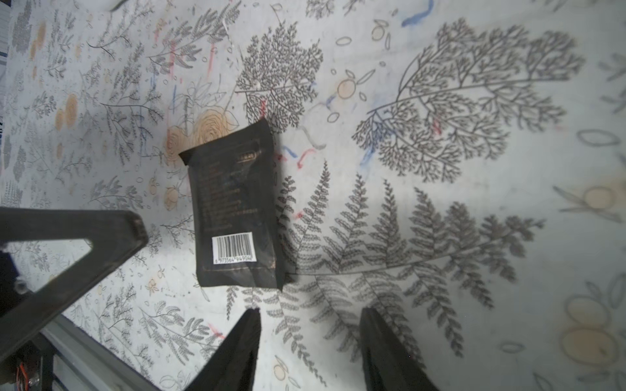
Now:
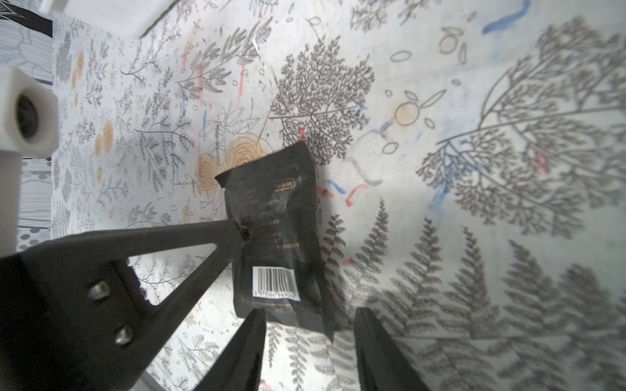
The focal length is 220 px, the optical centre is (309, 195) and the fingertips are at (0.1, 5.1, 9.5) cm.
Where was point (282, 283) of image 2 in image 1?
[240, 248]
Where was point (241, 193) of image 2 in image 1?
[205, 168]
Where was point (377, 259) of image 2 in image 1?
[320, 212]
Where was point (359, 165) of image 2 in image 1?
[309, 132]
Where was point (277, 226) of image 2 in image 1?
[238, 194]
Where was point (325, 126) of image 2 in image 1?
[282, 99]
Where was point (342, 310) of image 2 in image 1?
[291, 259]
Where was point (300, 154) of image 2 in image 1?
[261, 129]
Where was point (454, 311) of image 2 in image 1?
[375, 247]
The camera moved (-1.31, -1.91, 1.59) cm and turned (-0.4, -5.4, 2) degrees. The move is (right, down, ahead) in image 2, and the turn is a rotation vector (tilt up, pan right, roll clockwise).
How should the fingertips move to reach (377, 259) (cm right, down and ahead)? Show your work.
Match in image 1: (320, 212)
Lens distortion: small
Corrected for the turn = (320, 212) rotated by (0.4, 5.4, -2) degrees = (341, 210)
Parallax in y = 210 − 259 = -49 px
Pixels from centre = 210 − 195 = 15 px
Depth = (focal length × move down − pixels from centre × move ahead) / parallax = (220 × (-1.91) − 15 × 1.59) / (-49) = (-420.2 − 23.85) / (-49) = -444.05 / (-49) = 9.1 cm
Right of the camera = (x − centre x) × depth / focal length = (377 − 309) × 9.1 / 220 = 2.8 cm
Down from the camera = (y − centre y) × depth / focal length = (259 − 195) × 9.1 / 220 = 2.6 cm
From the fingertips = (right, down, depth) − fingertips = (2.8, 2.6, 9.1) − (0.1, 5.1, 9.5) = (2.7, -2.5, -0.4) cm
Between the fingers? no
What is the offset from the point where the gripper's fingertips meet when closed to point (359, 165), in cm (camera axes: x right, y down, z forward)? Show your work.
Match in image 1: (309, 132)
Lens distortion: small, but non-square pixels can throw off triangulation
Depth by eye ≈ 9.9 cm
Right of the camera = (x − centre x) × depth / focal length = (359 − 309) × 9.9 / 220 = 2.2 cm
Down from the camera = (y − centre y) × depth / focal length = (165 − 195) × 9.9 / 220 = -1.4 cm
From the fingertips = (right, down, depth) − fingertips = (2.2, -1.4, 9.9) − (0.1, 5.1, 9.5) = (2.1, -6.5, 0.4) cm
Between the fingers? no
